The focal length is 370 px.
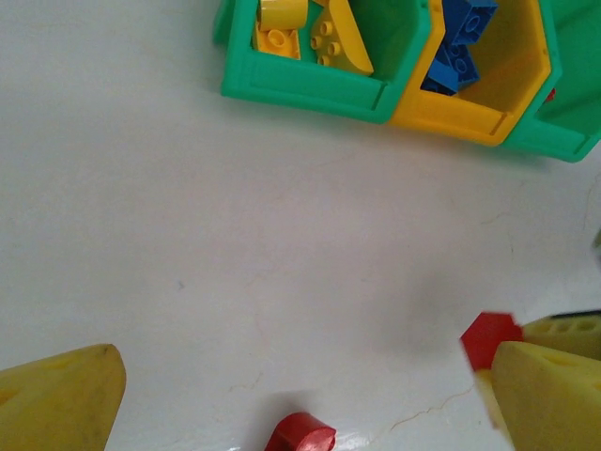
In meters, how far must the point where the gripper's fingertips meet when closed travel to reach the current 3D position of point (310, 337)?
0.154

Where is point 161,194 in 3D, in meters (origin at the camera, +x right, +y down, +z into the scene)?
(-0.083, -0.018, 0.218)

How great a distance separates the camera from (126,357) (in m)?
0.195

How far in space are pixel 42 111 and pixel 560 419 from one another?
250 millimetres

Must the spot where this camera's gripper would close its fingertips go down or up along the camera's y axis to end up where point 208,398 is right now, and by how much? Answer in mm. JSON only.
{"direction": "down", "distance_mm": 64}

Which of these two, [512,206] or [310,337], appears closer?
[310,337]

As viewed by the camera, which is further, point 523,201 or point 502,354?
point 523,201

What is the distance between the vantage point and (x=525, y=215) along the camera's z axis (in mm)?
362

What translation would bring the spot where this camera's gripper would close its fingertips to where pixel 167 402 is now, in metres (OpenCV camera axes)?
(-0.074, 0.062, 0.106)

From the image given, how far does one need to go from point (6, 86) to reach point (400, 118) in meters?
0.239

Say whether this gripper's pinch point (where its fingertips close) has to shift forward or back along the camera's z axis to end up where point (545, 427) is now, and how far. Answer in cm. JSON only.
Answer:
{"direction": "back", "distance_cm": 2.0}

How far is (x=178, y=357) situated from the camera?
20.6 cm

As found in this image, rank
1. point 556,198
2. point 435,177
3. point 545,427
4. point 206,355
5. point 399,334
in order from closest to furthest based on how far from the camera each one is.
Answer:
1. point 545,427
2. point 206,355
3. point 399,334
4. point 435,177
5. point 556,198

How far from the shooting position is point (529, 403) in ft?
0.259

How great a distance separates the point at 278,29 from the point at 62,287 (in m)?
0.210

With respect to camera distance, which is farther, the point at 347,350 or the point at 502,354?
the point at 347,350

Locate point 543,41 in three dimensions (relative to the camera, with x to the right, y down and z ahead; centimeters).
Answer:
(18.7, -14.1, 28.2)

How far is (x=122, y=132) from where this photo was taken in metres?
0.215

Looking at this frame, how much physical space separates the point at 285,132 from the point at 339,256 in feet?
0.316

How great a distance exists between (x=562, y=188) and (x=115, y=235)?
436 millimetres

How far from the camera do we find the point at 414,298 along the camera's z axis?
28.5 cm

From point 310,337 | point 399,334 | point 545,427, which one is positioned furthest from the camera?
point 399,334

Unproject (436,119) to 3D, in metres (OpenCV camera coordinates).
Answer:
(0.102, -0.079, 0.277)

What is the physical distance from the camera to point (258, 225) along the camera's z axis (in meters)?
0.241

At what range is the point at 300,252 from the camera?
250 mm

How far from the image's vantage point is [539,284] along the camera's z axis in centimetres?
35.3

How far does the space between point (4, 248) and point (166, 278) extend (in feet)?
0.258
